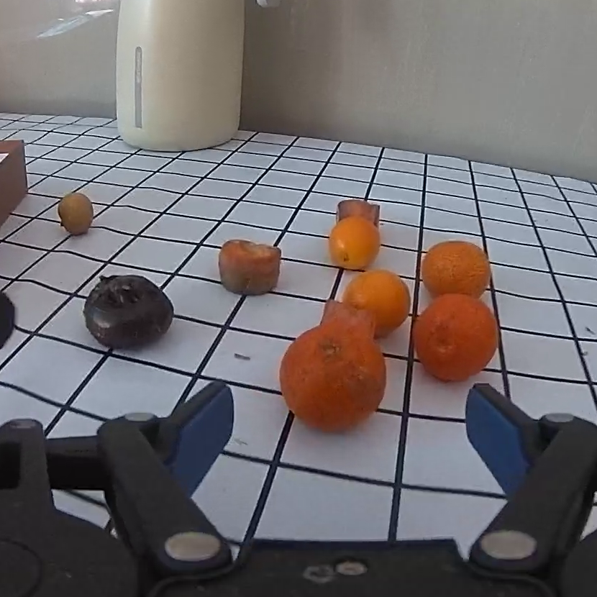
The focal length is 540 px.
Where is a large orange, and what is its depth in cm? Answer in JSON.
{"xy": [455, 331], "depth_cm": 23.5}
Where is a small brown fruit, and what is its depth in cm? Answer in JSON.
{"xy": [247, 266], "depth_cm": 29.2}
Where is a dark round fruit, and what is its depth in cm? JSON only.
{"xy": [127, 308], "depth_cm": 23.8}
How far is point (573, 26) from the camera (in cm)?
52.1
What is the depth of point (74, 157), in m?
0.481
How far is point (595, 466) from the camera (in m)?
0.078
